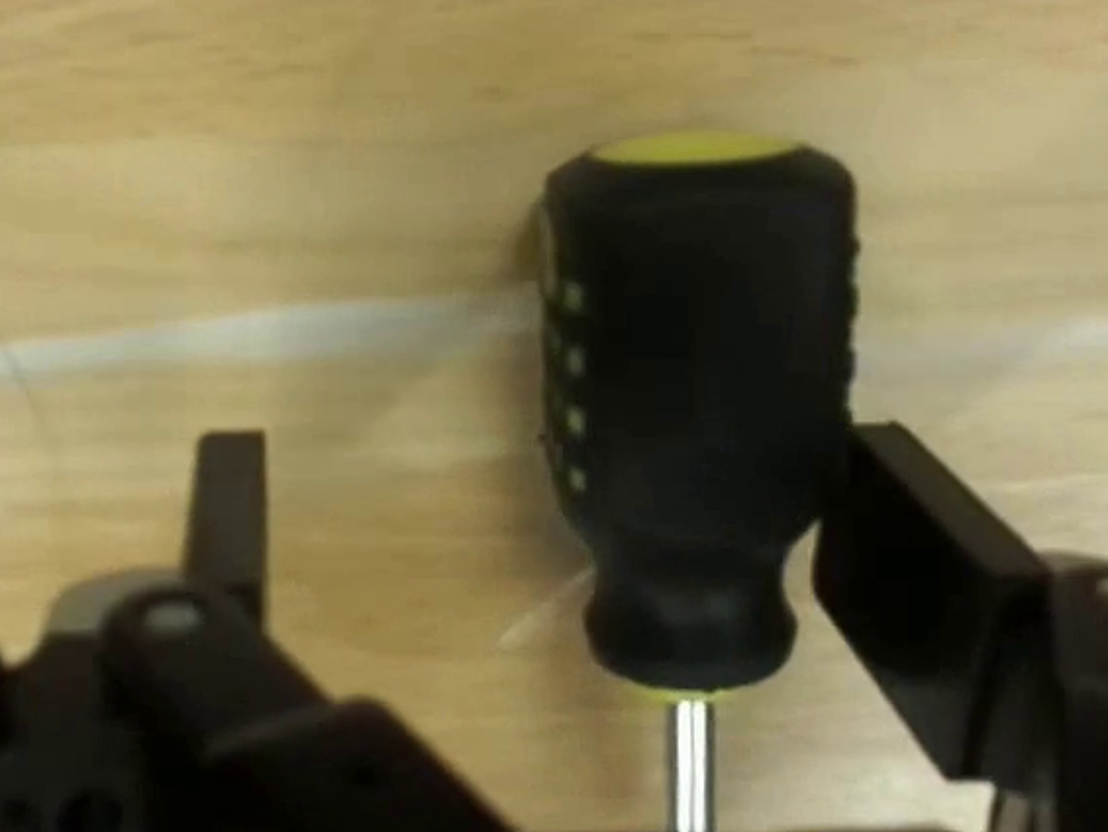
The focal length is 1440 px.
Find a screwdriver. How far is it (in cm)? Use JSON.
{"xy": [697, 216], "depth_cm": 15.4}
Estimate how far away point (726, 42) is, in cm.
18.1
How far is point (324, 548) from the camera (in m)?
0.20
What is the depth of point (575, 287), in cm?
16.2
